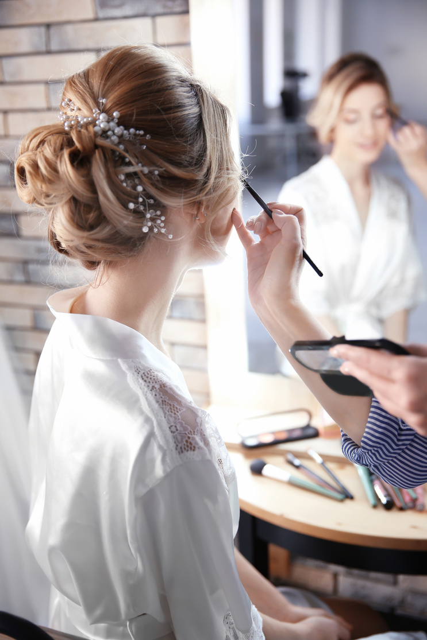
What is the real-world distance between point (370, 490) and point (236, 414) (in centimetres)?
47

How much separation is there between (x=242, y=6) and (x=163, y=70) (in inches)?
23.2

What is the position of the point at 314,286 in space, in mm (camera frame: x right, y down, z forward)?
(260, -86, 1256)

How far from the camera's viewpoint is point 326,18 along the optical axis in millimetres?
1070

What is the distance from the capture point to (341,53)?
1.08 meters

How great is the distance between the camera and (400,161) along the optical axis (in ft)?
3.62

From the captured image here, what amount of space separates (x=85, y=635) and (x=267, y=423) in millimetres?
725

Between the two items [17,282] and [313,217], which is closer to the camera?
[313,217]

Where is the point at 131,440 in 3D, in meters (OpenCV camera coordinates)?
(-0.11, 0.16, 0.64)

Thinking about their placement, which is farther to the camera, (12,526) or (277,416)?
(277,416)

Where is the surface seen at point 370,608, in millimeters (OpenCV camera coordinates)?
(404, 741, 1246)

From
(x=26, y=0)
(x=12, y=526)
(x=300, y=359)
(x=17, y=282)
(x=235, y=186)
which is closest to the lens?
(x=300, y=359)

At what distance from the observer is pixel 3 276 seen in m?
1.57

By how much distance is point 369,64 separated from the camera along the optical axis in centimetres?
106

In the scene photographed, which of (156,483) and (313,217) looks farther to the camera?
(313,217)

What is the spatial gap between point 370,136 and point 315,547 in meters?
0.93

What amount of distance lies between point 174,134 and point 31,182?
0.71 ft

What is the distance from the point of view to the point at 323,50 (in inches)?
42.9

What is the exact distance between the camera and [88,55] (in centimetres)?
131

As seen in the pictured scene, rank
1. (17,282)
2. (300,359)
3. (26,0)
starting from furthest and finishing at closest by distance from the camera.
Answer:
1. (17,282)
2. (26,0)
3. (300,359)

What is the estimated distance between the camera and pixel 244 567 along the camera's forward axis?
100 centimetres

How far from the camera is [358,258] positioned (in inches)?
48.2

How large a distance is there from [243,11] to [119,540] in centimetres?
114
